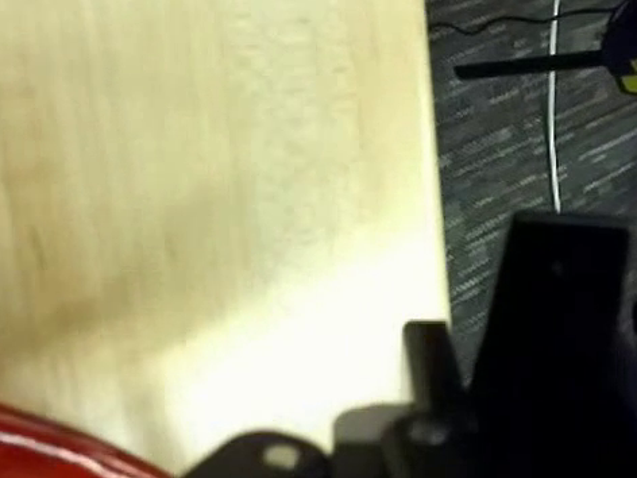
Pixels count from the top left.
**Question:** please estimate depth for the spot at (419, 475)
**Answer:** Approx. 11.4 centimeters

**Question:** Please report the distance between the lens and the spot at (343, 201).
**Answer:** Approx. 20.9 centimeters

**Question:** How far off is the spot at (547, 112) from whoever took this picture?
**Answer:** Approx. 173.7 centimeters

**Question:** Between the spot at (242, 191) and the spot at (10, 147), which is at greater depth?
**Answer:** The spot at (242, 191)

